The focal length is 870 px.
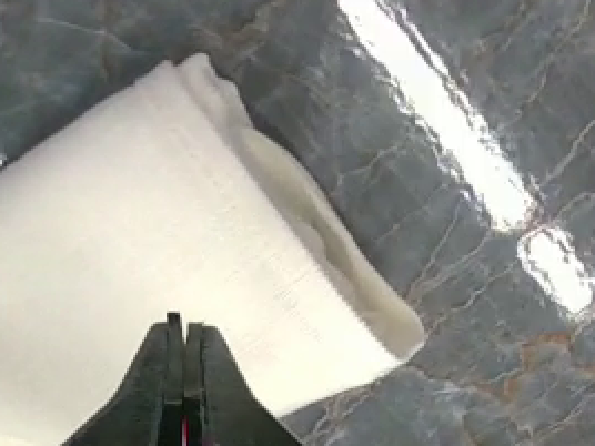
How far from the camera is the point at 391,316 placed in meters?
0.207

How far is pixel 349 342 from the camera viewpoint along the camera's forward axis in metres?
0.195

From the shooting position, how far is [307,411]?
0.811ft

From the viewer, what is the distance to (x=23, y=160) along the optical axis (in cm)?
20.2

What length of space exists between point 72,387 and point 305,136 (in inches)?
3.40

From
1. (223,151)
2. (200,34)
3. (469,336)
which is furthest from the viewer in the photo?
(469,336)

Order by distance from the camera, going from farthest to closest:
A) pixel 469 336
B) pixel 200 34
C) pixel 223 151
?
pixel 469 336 > pixel 200 34 > pixel 223 151

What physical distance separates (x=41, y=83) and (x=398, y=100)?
3.54 inches

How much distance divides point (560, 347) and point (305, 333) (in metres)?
0.083

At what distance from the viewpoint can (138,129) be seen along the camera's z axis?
0.632 ft

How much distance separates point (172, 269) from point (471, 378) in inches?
3.72

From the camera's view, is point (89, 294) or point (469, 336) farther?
point (469, 336)

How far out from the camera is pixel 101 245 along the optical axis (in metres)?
0.201

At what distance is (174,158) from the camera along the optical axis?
19.2 centimetres

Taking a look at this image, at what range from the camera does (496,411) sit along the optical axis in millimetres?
249

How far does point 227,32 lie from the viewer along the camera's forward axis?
212 millimetres

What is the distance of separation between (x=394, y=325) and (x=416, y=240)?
1.32 inches

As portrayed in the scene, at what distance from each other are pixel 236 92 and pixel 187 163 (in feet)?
0.093

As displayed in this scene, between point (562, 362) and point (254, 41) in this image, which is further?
point (562, 362)

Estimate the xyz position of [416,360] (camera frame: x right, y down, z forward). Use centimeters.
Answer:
(3.2, 3.8, 24.3)

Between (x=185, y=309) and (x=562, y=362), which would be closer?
(x=185, y=309)

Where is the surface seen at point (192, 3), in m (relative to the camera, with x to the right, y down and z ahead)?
(-0.026, -0.053, 0.210)

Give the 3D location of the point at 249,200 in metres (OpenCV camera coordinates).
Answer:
(-0.011, -0.005, 0.190)
